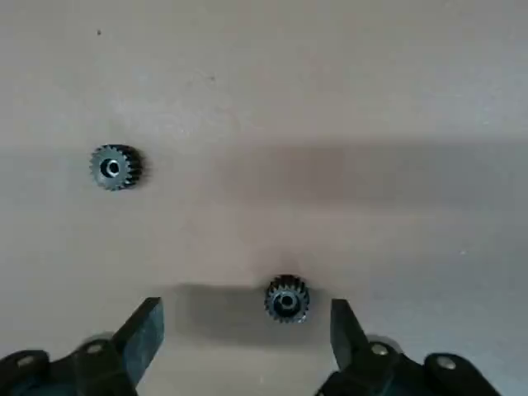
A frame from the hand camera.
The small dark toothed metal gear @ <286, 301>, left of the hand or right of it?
right
